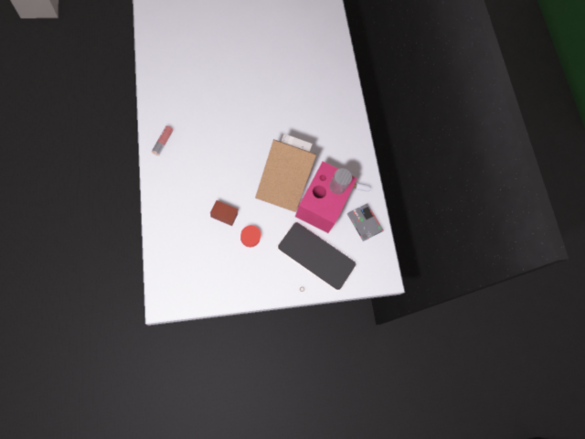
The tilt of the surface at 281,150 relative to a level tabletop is 43 deg.
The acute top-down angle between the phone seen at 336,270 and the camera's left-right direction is 34 deg.
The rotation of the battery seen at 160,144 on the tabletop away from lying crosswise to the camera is 69 deg.
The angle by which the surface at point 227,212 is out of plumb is 89 deg.
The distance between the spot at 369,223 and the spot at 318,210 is 0.132 meters.
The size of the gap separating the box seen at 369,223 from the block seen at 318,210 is 0.017 meters.
